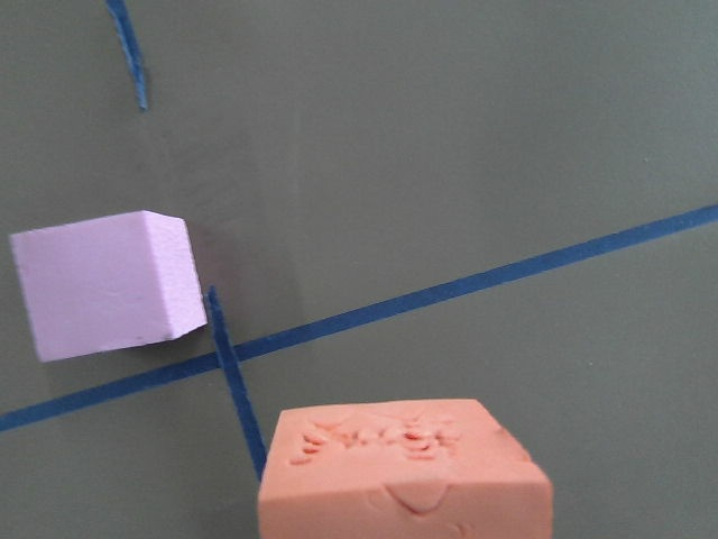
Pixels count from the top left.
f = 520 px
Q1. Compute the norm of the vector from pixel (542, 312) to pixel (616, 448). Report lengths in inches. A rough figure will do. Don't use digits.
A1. four inches

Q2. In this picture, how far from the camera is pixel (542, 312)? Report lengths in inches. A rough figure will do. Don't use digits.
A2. twelve inches

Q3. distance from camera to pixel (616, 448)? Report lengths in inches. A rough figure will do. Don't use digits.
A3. twelve inches

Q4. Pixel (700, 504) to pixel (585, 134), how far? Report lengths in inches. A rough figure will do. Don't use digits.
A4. nine inches

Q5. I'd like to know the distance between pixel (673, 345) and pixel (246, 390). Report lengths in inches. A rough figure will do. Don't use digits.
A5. ten inches

